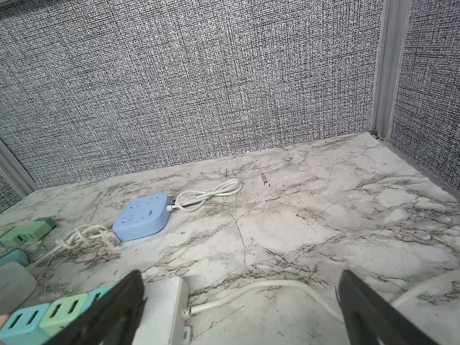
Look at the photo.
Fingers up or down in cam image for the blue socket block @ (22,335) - down
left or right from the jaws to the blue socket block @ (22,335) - left
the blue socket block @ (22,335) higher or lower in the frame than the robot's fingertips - lower
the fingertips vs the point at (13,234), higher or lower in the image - lower
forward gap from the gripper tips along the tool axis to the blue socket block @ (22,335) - 4 cm
